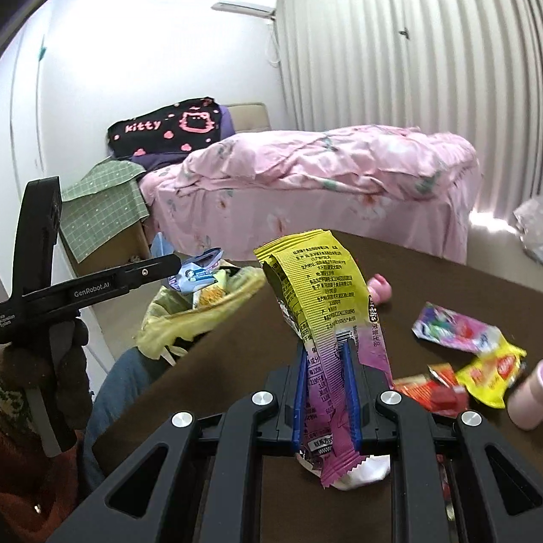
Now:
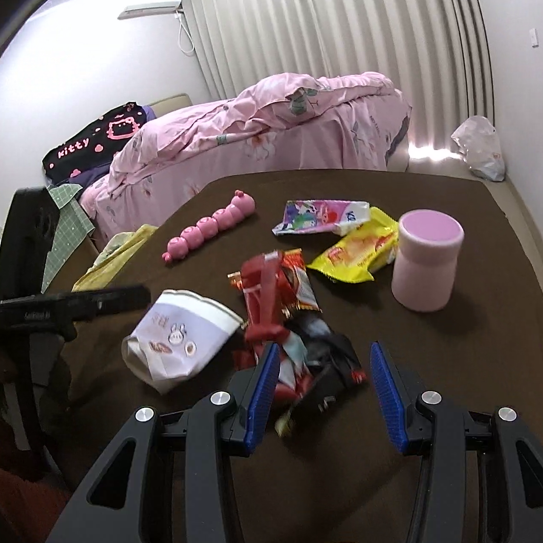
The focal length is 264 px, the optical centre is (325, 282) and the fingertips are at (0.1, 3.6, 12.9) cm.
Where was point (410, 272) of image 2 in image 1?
[531, 406]
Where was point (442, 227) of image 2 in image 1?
out of view
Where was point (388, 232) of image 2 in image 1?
[503, 354]
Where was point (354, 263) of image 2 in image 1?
[486, 385]
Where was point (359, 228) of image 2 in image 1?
[492, 353]
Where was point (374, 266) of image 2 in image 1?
[502, 391]
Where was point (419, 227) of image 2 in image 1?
out of view
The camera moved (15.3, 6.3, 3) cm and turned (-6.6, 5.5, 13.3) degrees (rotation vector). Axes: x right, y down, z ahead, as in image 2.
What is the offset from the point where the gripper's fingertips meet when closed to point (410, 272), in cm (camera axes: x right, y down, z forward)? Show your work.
Match in image 1: (531, 406)
Lens distortion: too large to triangulate
Estimated depth ≈ 18.6 cm
Right of the camera ≈ 6.2 cm
Down from the camera ≈ -0.7 cm
From the fingertips = (right, down, depth) - fingertips = (6.2, -0.7, 18.6) - (0.1, 3.6, 12.9) = (6.1, -4.3, 5.7) cm
Between the fingers? no
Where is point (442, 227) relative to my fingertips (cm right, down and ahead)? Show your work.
Match in image 1: out of view, so can't triangulate
Estimated depth ≈ 17.4 cm
Right of the camera ≈ 8.5 cm
Down from the camera ≈ -4.0 cm
From the fingertips = (right, down, depth) - fingertips = (8.5, -4.0, 17.4) - (0.1, 3.6, 12.9) = (8.4, -7.6, 4.5) cm
Between the fingers? no
